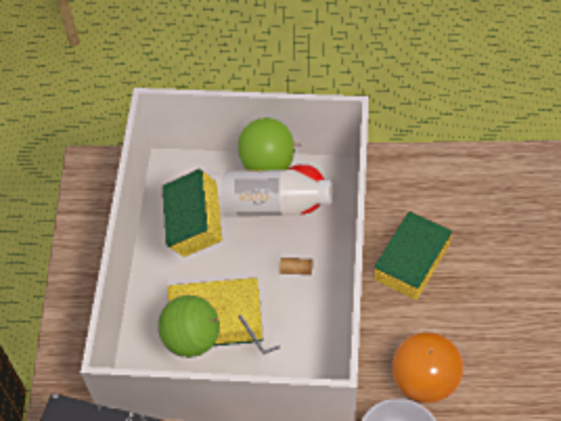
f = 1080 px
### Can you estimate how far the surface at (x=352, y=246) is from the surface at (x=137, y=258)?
28 centimetres

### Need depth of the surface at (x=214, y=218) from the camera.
127 centimetres

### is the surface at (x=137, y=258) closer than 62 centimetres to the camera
nope

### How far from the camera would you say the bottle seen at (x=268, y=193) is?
131 centimetres

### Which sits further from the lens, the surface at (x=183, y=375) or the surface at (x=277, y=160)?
the surface at (x=277, y=160)

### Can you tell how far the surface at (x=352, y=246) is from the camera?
138 centimetres

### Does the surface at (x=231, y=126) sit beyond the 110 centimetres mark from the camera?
yep

